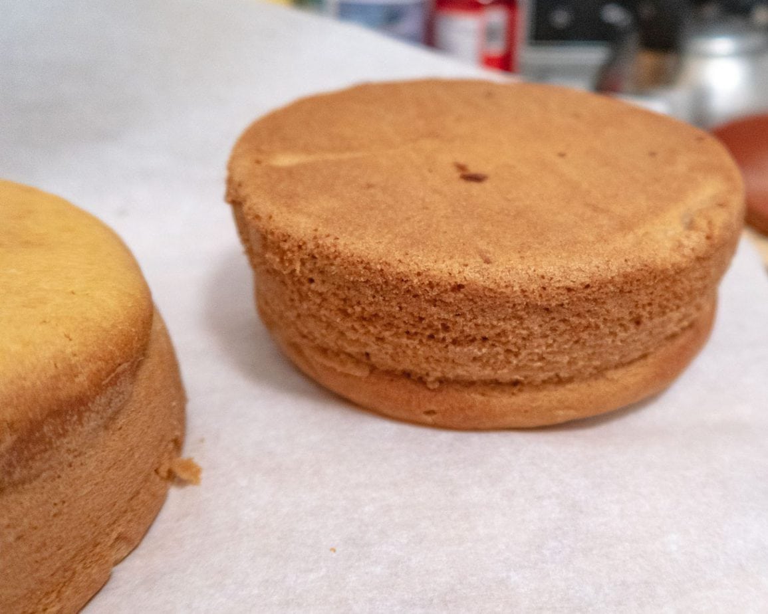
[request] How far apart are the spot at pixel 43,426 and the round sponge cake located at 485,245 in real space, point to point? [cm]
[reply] 13.1 centimetres
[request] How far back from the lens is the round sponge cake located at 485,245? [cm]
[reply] 32.5 centimetres
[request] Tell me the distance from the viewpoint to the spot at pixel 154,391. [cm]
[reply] 32.6 centimetres
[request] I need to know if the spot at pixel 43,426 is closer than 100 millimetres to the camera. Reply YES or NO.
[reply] NO
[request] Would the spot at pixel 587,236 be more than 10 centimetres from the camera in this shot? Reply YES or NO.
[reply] YES
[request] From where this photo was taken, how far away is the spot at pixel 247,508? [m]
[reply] 0.329 metres
